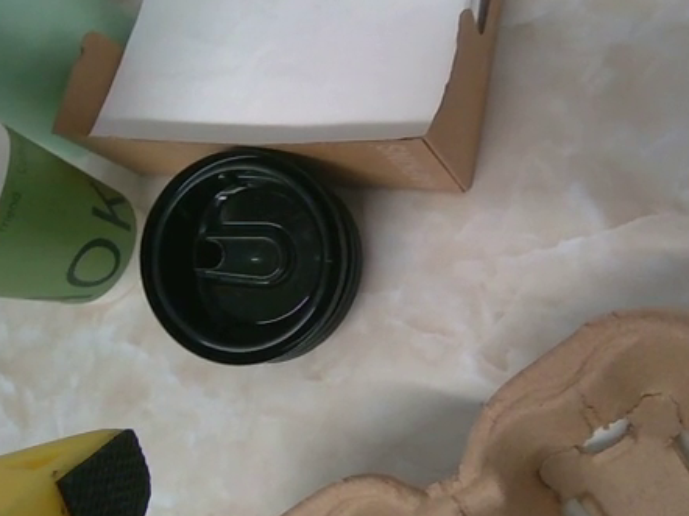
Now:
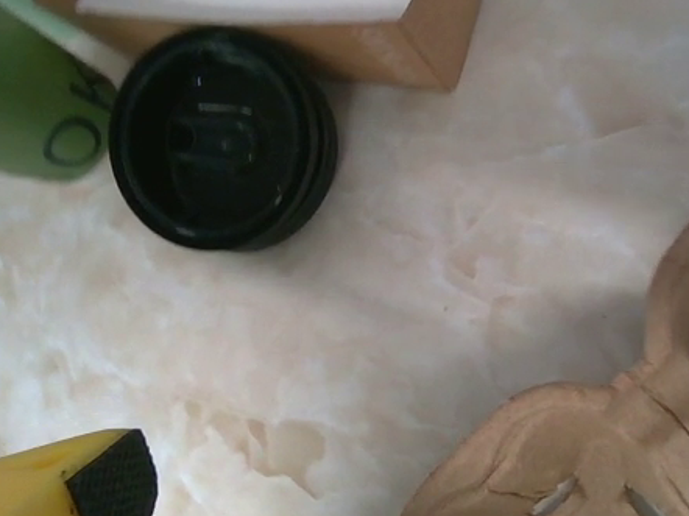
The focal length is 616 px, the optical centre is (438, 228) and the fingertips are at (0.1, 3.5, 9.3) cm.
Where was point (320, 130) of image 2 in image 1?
[348, 239]
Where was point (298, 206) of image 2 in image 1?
[330, 314]
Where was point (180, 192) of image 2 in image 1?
[208, 306]
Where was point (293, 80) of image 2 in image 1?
[319, 193]
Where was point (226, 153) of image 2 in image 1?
[256, 266]
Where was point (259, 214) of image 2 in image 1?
[289, 323]
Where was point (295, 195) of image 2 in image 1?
[327, 304]
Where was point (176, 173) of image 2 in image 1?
[205, 288]
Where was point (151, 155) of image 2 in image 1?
[181, 272]
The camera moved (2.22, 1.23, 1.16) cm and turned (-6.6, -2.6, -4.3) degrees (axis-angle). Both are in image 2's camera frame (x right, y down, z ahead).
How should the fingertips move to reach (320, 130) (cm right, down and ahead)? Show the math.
Same point in image 1: (348, 239)
Lens distortion: small
Corrected for the turn = (348, 239) rotated by (6.6, 2.6, 4.3) degrees = (378, 162)
Shift in x = 378 - 320 = 58 px
Pixels from centre = 378 - 438 = -60 px
Depth = (focal length * move right - pixels from centre * move ahead) / shift = (616 * 2.22 - (-60) * 1.16) / 58 = (1367.52 - (-69.6)) / 58 = 1437.12 / 58 = 24.8 cm
Right of the camera = (x - centre x) * depth / focal length = (320 - 438) * 24.8 / 616 = -4.8 cm
Down from the camera = (y - centre y) * depth / focal length = (130 - 228) * 24.8 / 616 = -3.9 cm
Offset = (right, down, depth) - fingertips = (-4.8, -3.9, 24.8) - (0.1, 3.5, 9.3) = (-4.9, -7.4, 15.5) cm
Between the fingers? no
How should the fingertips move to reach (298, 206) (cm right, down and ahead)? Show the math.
Same point in image 1: (330, 314)
Lens distortion: small
Corrected for the turn = (330, 314) rotated by (6.6, 2.6, 4.3) degrees = (356, 235)
Shift in x = 356 - 298 = 58 px
Pixels from centre = 356 - 438 = -82 px
Depth = (focal length * move right - pixels from centre * move ahead) / shift = (616 * 2.22 - (-82) * 1.16) / 58 = (1367.52 - (-95.12)) / 58 = 1462.64 / 58 = 25.2 cm
Right of the camera = (x - centre x) * depth / focal length = (298 - 438) * 25.2 / 616 = -5.7 cm
Down from the camera = (y - centre y) * depth / focal length = (206 - 228) * 25.2 / 616 = -0.9 cm
Offset = (right, down, depth) - fingertips = (-5.7, -0.9, 25.2) - (0.1, 3.5, 9.3) = (-5.8, -4.4, 15.9) cm
Between the fingers? no
